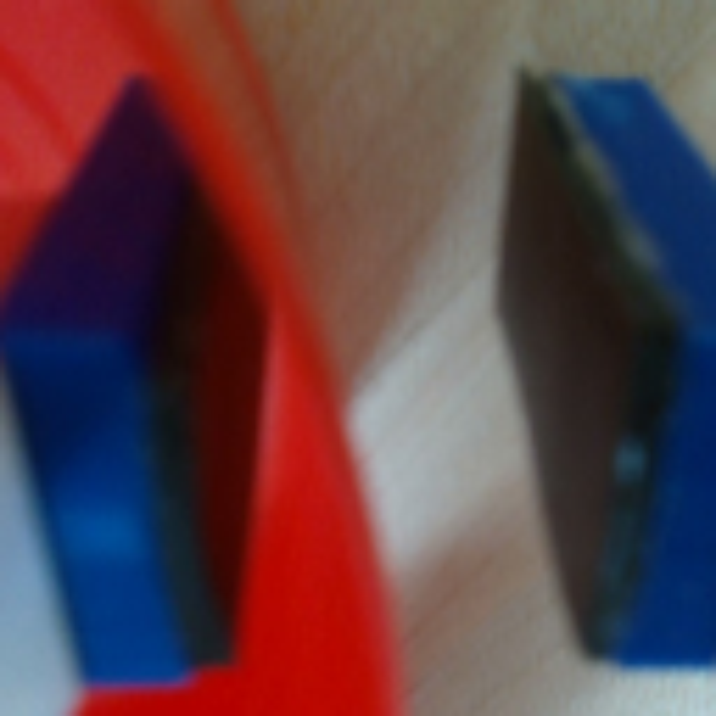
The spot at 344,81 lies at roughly 70 millimetres from the camera.
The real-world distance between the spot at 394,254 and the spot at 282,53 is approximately 20 millimetres.
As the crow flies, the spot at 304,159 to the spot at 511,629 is 55 millimetres.
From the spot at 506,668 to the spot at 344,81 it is 63 millimetres.
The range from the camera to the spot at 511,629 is 94 millimetres.
